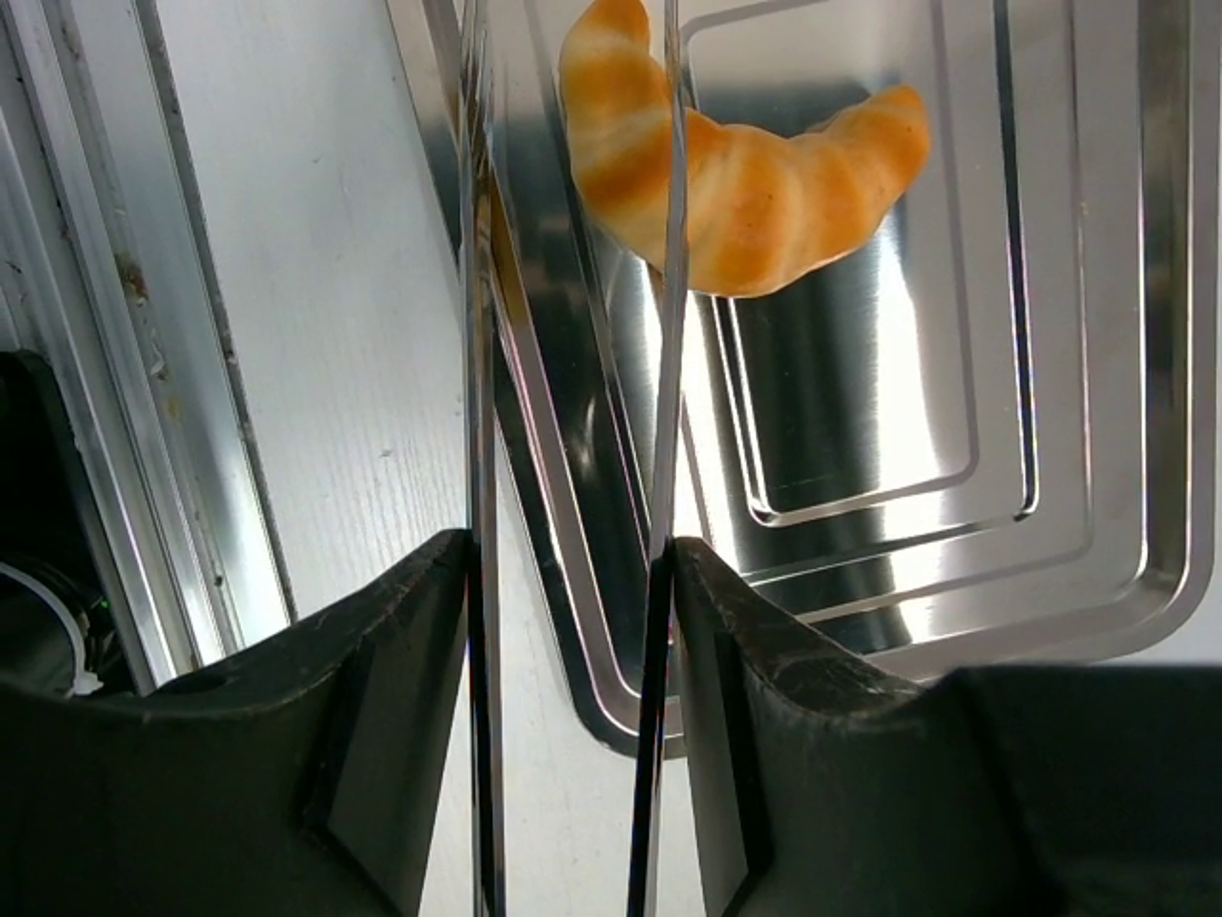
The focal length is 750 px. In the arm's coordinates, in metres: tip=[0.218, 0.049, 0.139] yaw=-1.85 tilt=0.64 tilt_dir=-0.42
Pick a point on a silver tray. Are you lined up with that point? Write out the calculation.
Silver tray: pixel (948, 440)
Going straight down, the gripper lands at: (548, 424)
Offset right in the image ≈ 0.151 m
Offset up in the image ≈ -0.008 m
Image right, in the arm's axes = (cos(yaw), sin(yaw)) = (cos(-1.85), sin(-1.85)) = (-0.276, -0.961)
Image up, in the arm's axes = (-sin(yaw), cos(yaw)) = (0.961, -0.276)
Move = offset right * image right + offset up * image up = 0.151 * (-0.276, -0.961) + (-0.008) * (0.961, -0.276) = (-0.049, -0.143) m
Target = tip + move = (0.218, 0.049) + (-0.049, -0.143) = (0.169, -0.094) m
Length of the move = sqrt((-0.049)^2 + (-0.143)^2) = 0.151 m
Lined up (within 0.02 m)? 0.151 >= 0.02, so no
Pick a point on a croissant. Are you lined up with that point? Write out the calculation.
Croissant: pixel (778, 209)
Going straight down, the gripper lands at: (548, 424)
Offset right in the image ≈ 0.067 m
Offset up in the image ≈ 0.071 m
Image right, in the arm's axes = (cos(yaw), sin(yaw)) = (cos(-1.85), sin(-1.85)) = (-0.276, -0.961)
Image up, in the arm's axes = (-sin(yaw), cos(yaw)) = (0.961, -0.276)
Move = offset right * image right + offset up * image up = 0.067 * (-0.276, -0.961) + 0.071 * (0.961, -0.276) = (0.050, -0.084) m
Target = tip + move = (0.218, 0.049) + (0.050, -0.084) = (0.268, -0.035) m
Length of the move = sqrt(0.050^2 + (-0.084)^2) = 0.098 m
Lined up (within 0.02 m)? 0.098 >= 0.02, so no
